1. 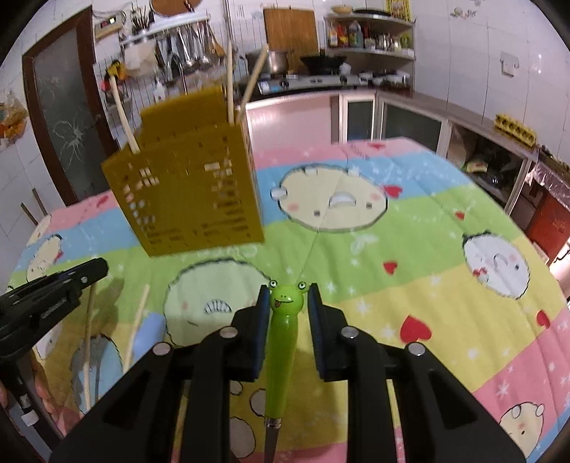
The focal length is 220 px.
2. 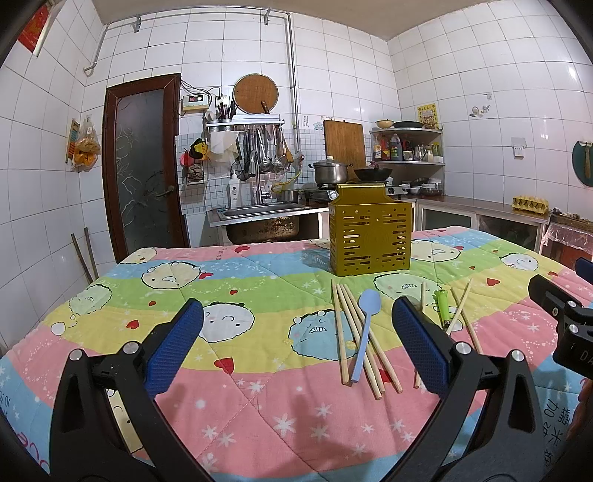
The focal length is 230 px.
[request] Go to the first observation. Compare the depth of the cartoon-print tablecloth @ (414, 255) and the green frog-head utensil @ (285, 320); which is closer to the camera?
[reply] The green frog-head utensil.
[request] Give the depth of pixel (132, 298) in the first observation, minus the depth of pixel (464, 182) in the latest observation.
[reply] -1482mm.
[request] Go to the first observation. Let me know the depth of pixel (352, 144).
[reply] 392mm.
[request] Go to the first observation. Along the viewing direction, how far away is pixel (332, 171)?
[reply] 321mm.
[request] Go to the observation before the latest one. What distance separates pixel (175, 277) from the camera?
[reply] 211mm.
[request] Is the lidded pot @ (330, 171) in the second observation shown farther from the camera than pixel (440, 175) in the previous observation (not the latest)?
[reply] Yes.
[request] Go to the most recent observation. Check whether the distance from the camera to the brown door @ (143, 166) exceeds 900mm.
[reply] Yes.
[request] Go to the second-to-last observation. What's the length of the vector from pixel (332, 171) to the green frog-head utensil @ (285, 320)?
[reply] 263mm.
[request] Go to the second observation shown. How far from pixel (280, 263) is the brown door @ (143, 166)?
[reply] 1525mm.
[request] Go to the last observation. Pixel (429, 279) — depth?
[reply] 351mm.
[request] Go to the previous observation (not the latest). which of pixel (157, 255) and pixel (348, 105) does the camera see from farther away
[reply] Pixel (348, 105).
